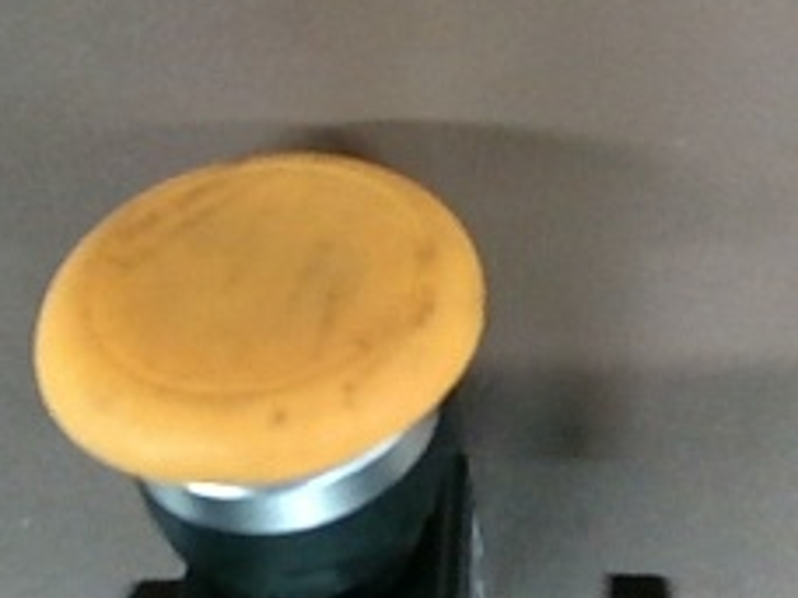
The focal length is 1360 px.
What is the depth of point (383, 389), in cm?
11.2
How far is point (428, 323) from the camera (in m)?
0.116
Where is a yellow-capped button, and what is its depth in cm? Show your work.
Location: (260, 316)
Endpoints: (40, 319), (481, 319)
Size in pixels = 481 - 40 = 441 px
Actual size: about 3.8 cm
Depth = focal length * actual size / size in pixels = 1360 * 3.8 / 441 = 11.7 cm
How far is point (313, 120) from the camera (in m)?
0.139
